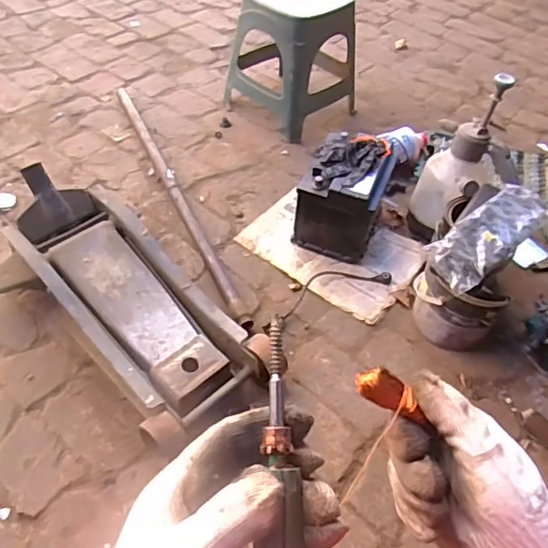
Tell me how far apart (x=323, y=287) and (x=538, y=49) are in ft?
4.217

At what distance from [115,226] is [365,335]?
1.748 ft

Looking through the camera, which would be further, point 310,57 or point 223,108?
point 223,108

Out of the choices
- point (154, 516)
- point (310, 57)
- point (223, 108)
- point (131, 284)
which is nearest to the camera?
point (154, 516)

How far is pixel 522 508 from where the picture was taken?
29.6 cm

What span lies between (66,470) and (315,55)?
107.9 centimetres

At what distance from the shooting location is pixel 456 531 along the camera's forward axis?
0.328 m

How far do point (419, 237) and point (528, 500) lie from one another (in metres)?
0.967

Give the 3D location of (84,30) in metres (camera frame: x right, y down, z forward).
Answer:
(-0.620, -0.798, 1.731)

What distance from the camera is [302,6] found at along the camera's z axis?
4.216 ft

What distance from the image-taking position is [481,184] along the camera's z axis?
1100 millimetres

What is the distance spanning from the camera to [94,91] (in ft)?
4.967

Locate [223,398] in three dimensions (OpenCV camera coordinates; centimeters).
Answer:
(-8.4, 20.5, 88.1)

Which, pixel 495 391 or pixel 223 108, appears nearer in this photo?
pixel 495 391

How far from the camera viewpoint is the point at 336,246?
1.156 meters

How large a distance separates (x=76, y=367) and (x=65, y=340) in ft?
0.206

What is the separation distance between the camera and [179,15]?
180.5 centimetres

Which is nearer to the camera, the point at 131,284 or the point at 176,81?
the point at 131,284

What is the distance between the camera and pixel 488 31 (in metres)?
1.827

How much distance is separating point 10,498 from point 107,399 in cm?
20.4

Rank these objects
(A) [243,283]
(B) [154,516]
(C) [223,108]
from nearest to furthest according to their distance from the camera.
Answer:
(B) [154,516]
(A) [243,283]
(C) [223,108]

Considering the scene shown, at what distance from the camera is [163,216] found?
1227 millimetres

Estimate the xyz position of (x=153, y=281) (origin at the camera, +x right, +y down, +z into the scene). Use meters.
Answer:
(-0.222, 0.013, 0.989)
